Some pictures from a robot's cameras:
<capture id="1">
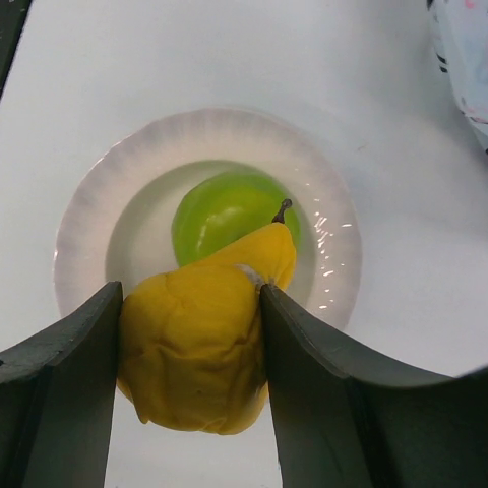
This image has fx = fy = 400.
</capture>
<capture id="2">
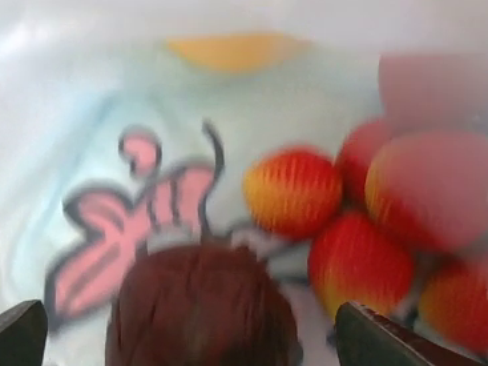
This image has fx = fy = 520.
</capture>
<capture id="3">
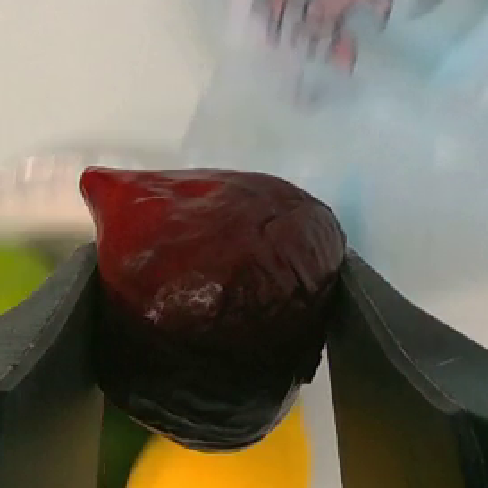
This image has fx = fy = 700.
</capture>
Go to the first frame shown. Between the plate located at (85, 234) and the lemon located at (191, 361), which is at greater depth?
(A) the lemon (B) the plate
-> (B) the plate
